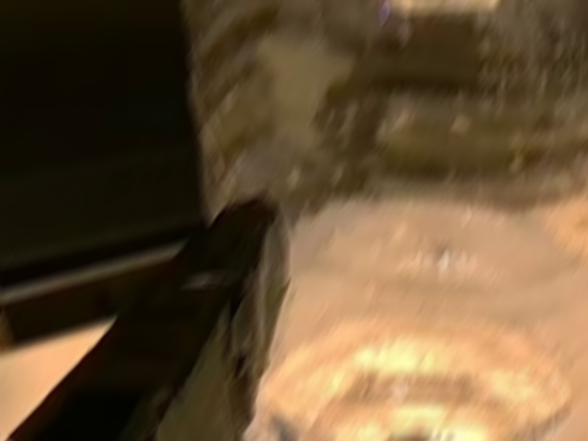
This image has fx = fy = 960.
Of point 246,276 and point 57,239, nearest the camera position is point 246,276.
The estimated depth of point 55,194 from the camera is 386 millimeters.
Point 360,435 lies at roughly 141 millimeters from the camera.
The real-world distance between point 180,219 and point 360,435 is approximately 241 millimeters.
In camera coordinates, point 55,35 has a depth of 482 millimeters.
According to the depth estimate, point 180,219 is 375 millimeters from the camera.
